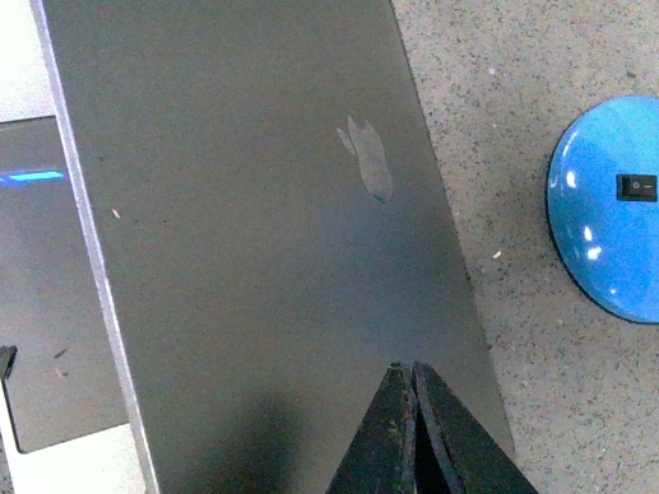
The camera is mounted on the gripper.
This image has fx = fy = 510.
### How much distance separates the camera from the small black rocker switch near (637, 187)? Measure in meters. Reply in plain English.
About 0.269 meters from the camera.

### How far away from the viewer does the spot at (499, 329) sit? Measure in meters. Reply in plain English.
It's roughly 0.272 meters from the lens.

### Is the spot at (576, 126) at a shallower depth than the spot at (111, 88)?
no

